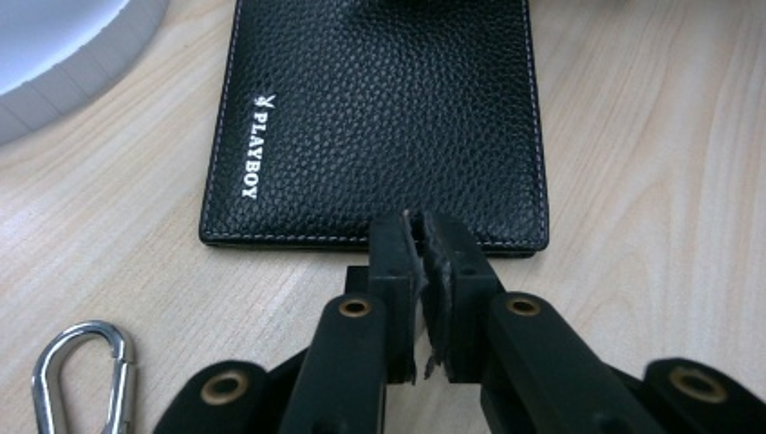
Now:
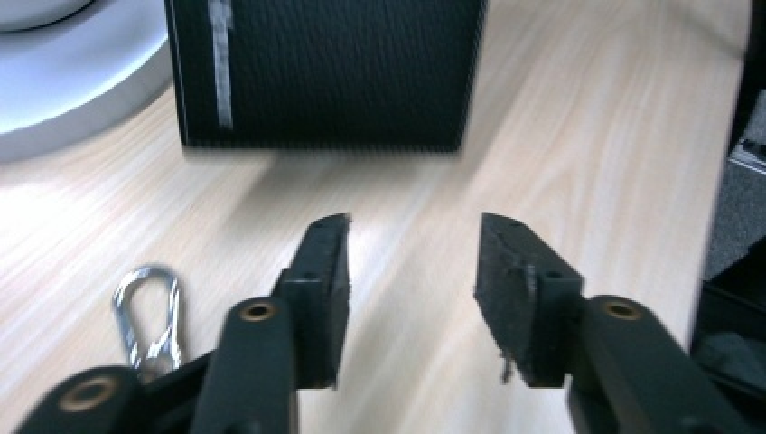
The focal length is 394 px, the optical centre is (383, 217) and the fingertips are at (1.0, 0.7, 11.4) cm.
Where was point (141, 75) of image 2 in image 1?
[93, 49]
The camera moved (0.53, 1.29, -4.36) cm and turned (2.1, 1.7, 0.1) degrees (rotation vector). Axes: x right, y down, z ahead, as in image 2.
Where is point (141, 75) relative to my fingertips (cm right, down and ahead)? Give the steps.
Same point in image 1: (93, 49)
Lens distortion: small
Corrected for the turn = (93, 49) rotated by (-2.1, -1.7, -0.1) degrees = (79, 63)
Disparity in x = 79 - 141 = -62 px
Pixels from centre = 79 - 383 = -304 px
Depth = (focal length * move right - pixels from centre * move ahead) / disparity = (394 * 0.53 - (-304) * (-4.36)) / (-62) = (208.82 - 1325.44) / (-62) = -1116.62 / (-62) = 18.0 cm
Right of the camera = (x - centre x) * depth / focal length = (141 - 383) * 18.0 / 394 = -11.1 cm
Down from the camera = (y - centre y) * depth / focal length = (75 - 217) * 18.0 / 394 = -6.5 cm
Offset = (right, down, depth) - fingertips = (-11.1, -6.5, 18.0) - (1.0, 0.7, 11.4) = (-12.1, -7.2, 6.6) cm
Would closing now pinch that exact spot? no
